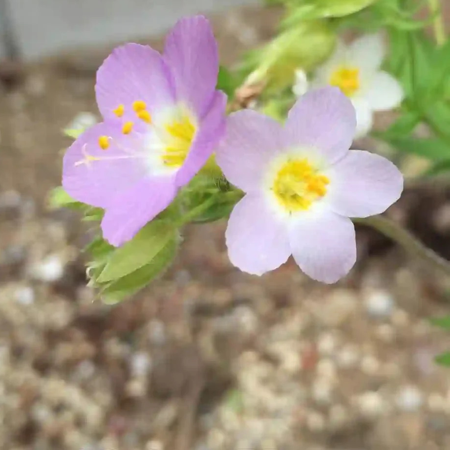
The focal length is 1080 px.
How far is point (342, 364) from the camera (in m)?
0.307
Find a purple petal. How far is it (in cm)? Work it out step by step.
Location: (193, 61)
Edge pixels: (188, 17), (200, 117)
Span in the image = sqrt((200 - 188)^2 + (117 - 17)^2) = 101 px
True span ≈ 1.4 cm
Depth = focal length * true span / span in the image = 1080 * 1.4 / 101 = 15.0 cm
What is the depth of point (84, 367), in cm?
30.5
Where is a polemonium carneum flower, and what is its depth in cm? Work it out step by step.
Location: (149, 128)
Edge pixels: (102, 234), (204, 19)
Span in the image = sqrt((204 - 102)^2 + (234 - 19)^2) = 238 px
True span ≈ 3.4 cm
Depth = focal length * true span / span in the image = 1080 * 3.4 / 238 = 15.4 cm
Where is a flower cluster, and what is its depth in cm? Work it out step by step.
Location: (245, 154)
Edge pixels: (102, 116), (388, 206)
Span in the image = sqrt((388 - 102)^2 + (206 - 116)^2) = 300 px
True span ≈ 4.2 cm
Depth = focal length * true span / span in the image = 1080 * 4.2 / 300 = 15.1 cm
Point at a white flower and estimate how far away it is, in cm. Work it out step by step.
Location: (361, 79)
Edge pixels: (340, 42), (377, 110)
Span in the image = sqrt((377 - 340)^2 + (110 - 42)^2) = 77 px
True span ≈ 1.5 cm
Depth = focal length * true span / span in the image = 1080 * 1.5 / 77 = 21.0 cm
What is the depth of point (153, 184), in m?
0.149
